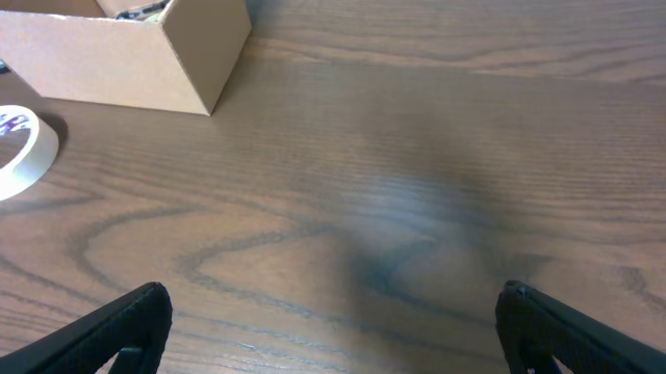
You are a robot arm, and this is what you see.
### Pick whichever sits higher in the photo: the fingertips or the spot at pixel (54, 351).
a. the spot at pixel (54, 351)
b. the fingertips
b. the fingertips

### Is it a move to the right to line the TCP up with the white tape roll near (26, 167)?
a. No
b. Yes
a. No

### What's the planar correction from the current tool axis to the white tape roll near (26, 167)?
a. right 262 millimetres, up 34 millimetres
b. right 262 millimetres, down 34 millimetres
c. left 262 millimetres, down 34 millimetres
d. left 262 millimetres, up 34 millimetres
c. left 262 millimetres, down 34 millimetres

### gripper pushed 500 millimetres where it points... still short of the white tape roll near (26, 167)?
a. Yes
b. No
b. No

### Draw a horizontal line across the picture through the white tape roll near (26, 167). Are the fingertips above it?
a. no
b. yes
a. no

